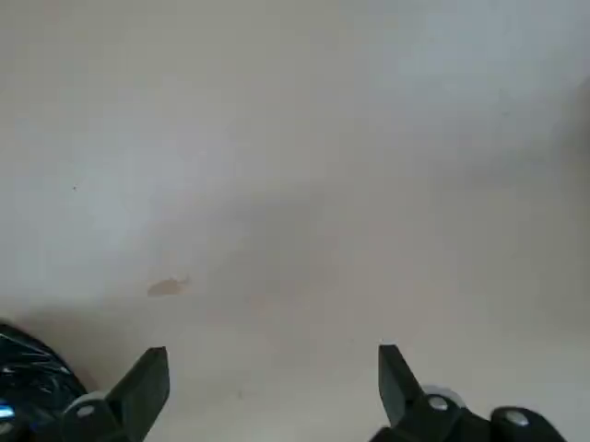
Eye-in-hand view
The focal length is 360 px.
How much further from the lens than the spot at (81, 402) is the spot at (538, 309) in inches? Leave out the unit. 13.4
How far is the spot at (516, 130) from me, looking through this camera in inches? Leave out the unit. 15.9
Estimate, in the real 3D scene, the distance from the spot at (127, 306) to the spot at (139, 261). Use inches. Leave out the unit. 3.2
